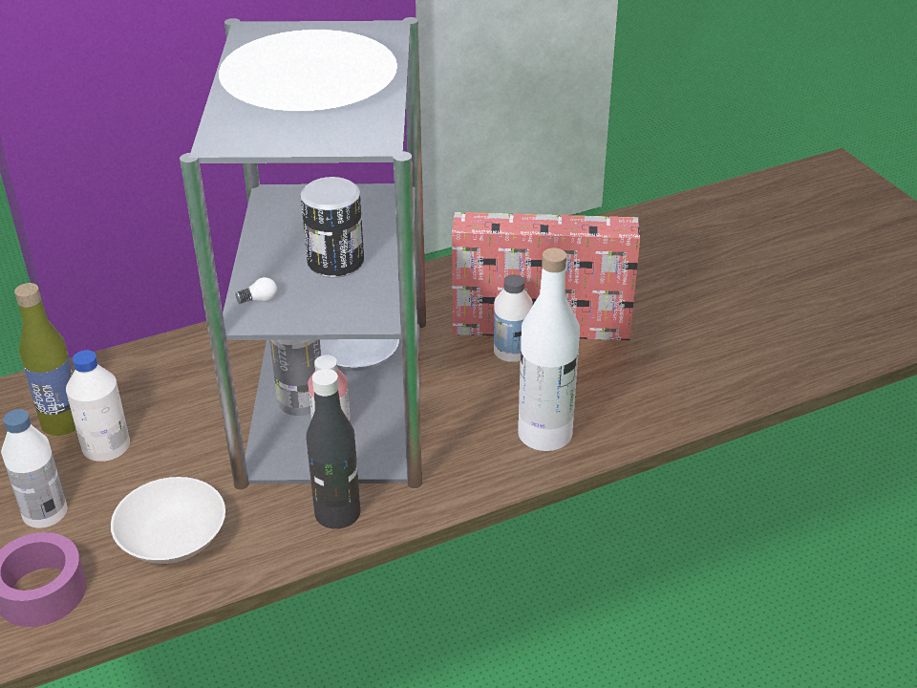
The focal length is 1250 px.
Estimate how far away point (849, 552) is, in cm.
243.9
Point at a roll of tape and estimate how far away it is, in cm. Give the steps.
Location: (47, 596)
Opposite edges: (43, 532), (43, 625)
Size in pixels = 625 − 532 = 93 px
Actual size ≈ 11.5 cm
Distance from the camera = focal length × actual size ÷ size in pixels = 1250 × 11.5 ÷ 93 = 154.6 cm
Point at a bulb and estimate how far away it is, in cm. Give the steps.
Location: (258, 291)
Opposite edges: (238, 302), (275, 284)
Size in pixels = √((275 − 238)² + (302 − 284)²) = 41 px
Actual size ≈ 5.0 cm
Distance from the camera = focal length × actual size ÷ size in pixels = 1250 × 5.0 ÷ 41 = 152.4 cm
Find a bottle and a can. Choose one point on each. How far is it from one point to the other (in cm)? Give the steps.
Bottle: pixel (548, 361), depth ≈ 162.4 cm
Can: pixel (332, 226), depth ≈ 155.5 cm
Offset in the image plane ≈ 32.0 cm
Depth offset = 162.4 − 155.5 = 6.9 cm
Straight-line distance = √(offset in the image plane² + depth offset²) = √(32.0² + 6.9²) = 32.7 cm
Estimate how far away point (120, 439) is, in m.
1.709
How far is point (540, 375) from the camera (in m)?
1.641
